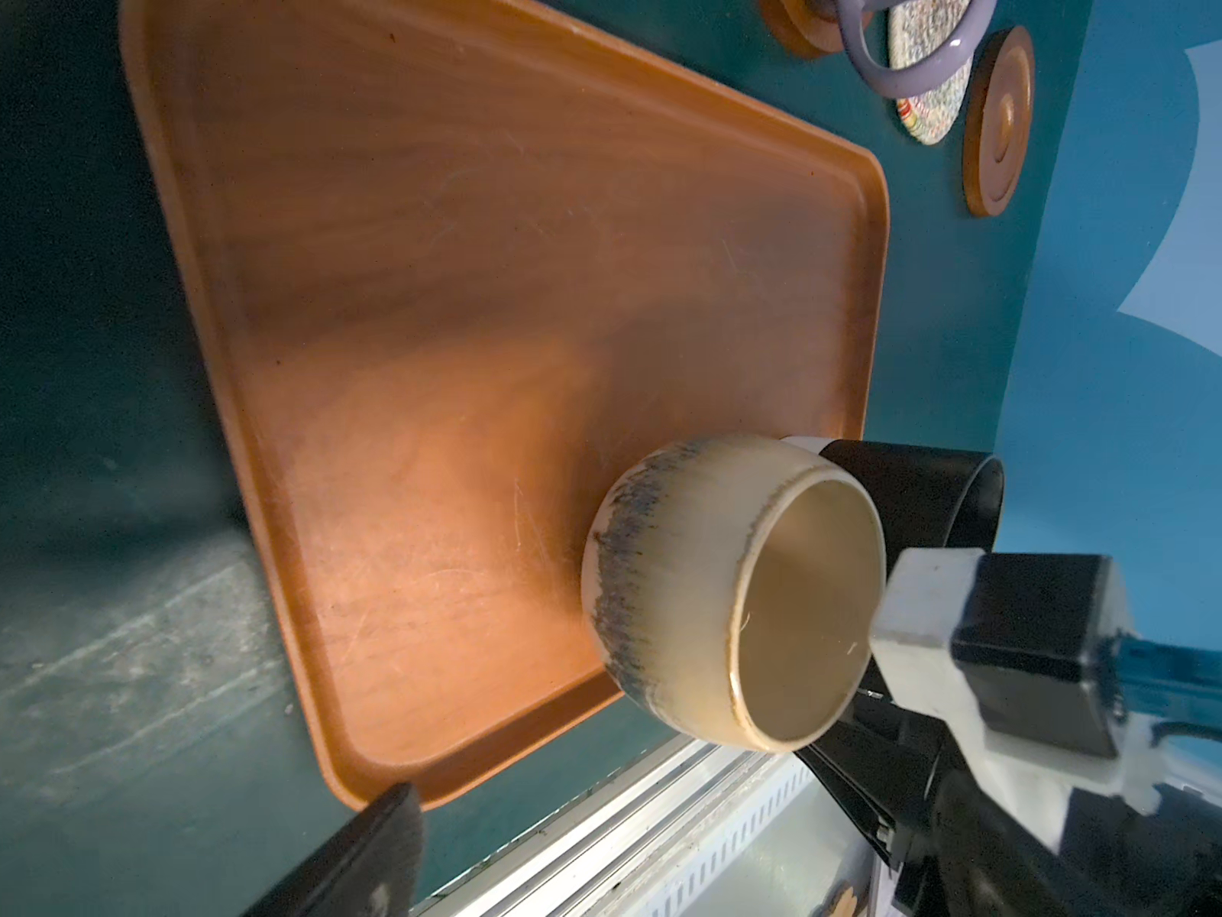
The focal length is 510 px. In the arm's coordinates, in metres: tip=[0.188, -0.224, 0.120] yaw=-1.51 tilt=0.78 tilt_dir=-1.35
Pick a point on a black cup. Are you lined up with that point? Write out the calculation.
Black cup: pixel (916, 490)
Where the gripper would land if it went straight down: (437, 586)
Offset right in the image ~ 0.169 m
Offset up in the image ~ 0.010 m
Image right, in the arm's axes = (cos(yaw), sin(yaw)) = (cos(-1.51), sin(-1.51)) = (0.061, -0.998)
Image up, in the arm's axes = (-sin(yaw), cos(yaw)) = (0.998, 0.061)
Move = offset right * image right + offset up * image up = 0.169 * (0.061, -0.998) + 0.010 * (0.998, 0.061) = (0.020, -0.168) m
Target = tip + move = (0.188, -0.224) + (0.020, -0.168) = (0.208, -0.392) m
Distance to move = sqrt(0.020**2 + (-0.168)**2) = 0.169 m
Lined up (within 0.02 m)? 0.169 >= 0.02, so no
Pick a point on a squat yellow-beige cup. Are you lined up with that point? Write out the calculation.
Squat yellow-beige cup: pixel (691, 586)
Where the gripper would land if it went straight down: (437, 586)
Offset right in the image ~ 0.049 m
Offset up in the image ~ 0.006 m
Image right, in the arm's axes = (cos(yaw), sin(yaw)) = (cos(-1.51), sin(-1.51)) = (0.061, -0.998)
Image up, in the arm's axes = (-sin(yaw), cos(yaw)) = (0.998, 0.061)
Move = offset right * image right + offset up * image up = 0.049 * (0.061, -0.998) + 0.006 * (0.998, 0.061) = (0.009, -0.049) m
Target = tip + move = (0.188, -0.224) + (0.009, -0.049) = (0.197, -0.273) m
Distance to move = sqrt(0.009**2 + (-0.049)**2) = 0.050 m
Lined up (within 0.02 m)? 0.050 >= 0.02, so no
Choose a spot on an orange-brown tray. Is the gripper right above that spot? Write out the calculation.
Orange-brown tray: pixel (470, 277)
Where the gripper would land if it went straight down: (437, 586)
Offset right in the image ~ 0.022 m
Offset up in the image ~ 0.087 m
Image right, in the arm's axes = (cos(yaw), sin(yaw)) = (cos(-1.51), sin(-1.51)) = (0.061, -0.998)
Image up, in the arm's axes = (-sin(yaw), cos(yaw)) = (0.998, 0.061)
Move = offset right * image right + offset up * image up = 0.022 * (0.061, -0.998) + 0.087 * (0.998, 0.061) = (0.088, -0.017) m
Target = tip + move = (0.188, -0.224) + (0.088, -0.017) = (0.276, -0.241) m
Distance to move = sqrt(0.088**2 + (-0.017)**2) = 0.090 m
Lined up (within 0.02 m)? 0.090 >= 0.02, so no
